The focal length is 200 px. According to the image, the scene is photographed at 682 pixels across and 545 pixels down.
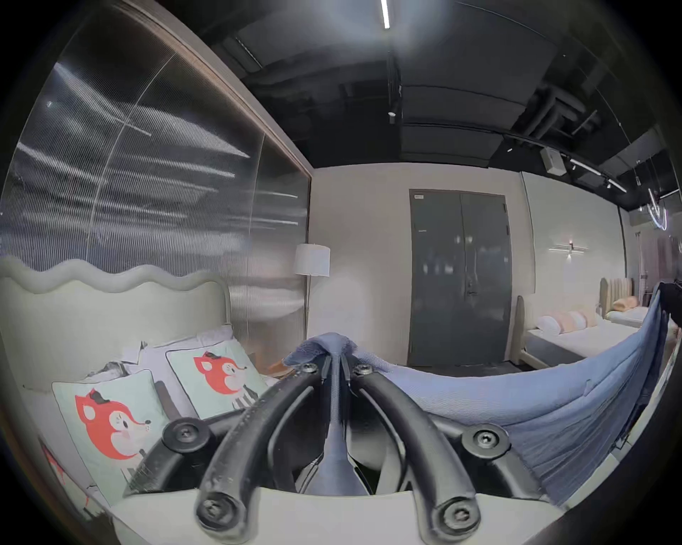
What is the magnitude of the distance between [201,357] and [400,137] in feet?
8.775

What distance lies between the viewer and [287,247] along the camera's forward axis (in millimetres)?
2190

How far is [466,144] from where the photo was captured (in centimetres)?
184.3

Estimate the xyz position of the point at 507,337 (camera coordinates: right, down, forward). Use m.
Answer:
(2.255, 0.893, 2.049)

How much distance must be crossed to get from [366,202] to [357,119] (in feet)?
5.060

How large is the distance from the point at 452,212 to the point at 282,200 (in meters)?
2.107

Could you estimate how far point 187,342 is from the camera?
2.541 ft

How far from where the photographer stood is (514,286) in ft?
6.750

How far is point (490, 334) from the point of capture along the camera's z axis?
2.120 metres

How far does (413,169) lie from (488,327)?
2.360 meters

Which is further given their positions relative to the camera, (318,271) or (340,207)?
(340,207)

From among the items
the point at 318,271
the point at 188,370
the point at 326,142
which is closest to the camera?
the point at 188,370

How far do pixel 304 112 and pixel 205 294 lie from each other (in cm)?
310.1

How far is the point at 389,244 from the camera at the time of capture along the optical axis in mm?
2486

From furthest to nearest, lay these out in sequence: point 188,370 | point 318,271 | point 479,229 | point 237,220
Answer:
point 479,229, point 318,271, point 237,220, point 188,370

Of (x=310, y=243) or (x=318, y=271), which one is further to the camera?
(x=310, y=243)

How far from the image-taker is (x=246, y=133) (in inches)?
53.46

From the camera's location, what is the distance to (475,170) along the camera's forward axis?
7.312 feet

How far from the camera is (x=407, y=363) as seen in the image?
2359 millimetres

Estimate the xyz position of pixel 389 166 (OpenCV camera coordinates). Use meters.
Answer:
(0.662, -1.480, 2.522)

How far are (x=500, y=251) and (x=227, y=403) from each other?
121.37 inches

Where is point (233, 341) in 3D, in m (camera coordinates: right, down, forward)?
(-0.543, 0.349, 0.877)

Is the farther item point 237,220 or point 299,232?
point 299,232
